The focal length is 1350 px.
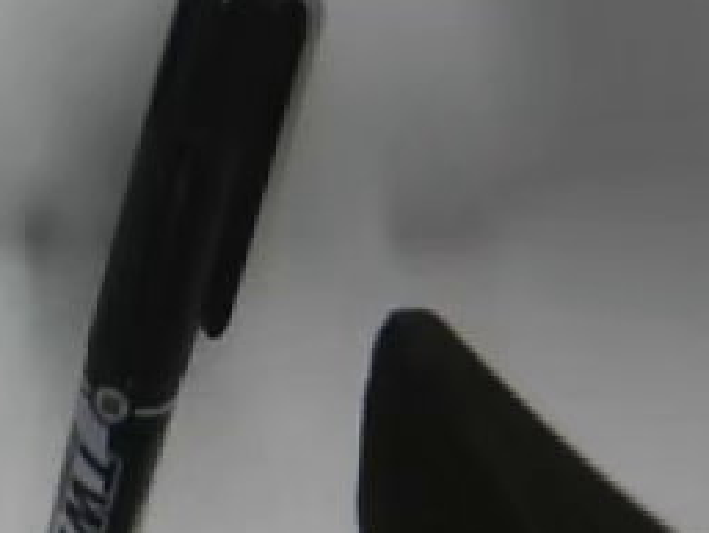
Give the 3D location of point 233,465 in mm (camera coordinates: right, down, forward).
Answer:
(-14, 23, 157)

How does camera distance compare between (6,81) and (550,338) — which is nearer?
(6,81)

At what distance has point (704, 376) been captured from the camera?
0.521 feet

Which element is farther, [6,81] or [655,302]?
[655,302]

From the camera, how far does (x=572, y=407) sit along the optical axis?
0.521 ft

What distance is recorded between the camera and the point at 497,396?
0.105 metres

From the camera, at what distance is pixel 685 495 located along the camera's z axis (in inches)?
6.53

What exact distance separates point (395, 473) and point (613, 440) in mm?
58

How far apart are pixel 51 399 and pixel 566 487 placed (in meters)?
0.074

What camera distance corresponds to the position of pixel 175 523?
0.160 metres

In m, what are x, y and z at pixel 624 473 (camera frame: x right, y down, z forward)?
(0.030, 0.023, 0.164)

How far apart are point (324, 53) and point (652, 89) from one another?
0.110 feet

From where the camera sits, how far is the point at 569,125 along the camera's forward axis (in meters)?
0.143

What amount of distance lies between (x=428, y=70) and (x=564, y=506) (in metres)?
0.059

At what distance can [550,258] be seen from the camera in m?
0.150

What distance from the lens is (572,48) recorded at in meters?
0.139

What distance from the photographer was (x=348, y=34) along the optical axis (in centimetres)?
13.6

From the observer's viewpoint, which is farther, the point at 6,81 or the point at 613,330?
the point at 613,330

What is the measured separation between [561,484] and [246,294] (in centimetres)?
6.0

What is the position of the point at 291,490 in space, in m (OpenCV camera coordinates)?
(-0.007, 0.026, 0.160)
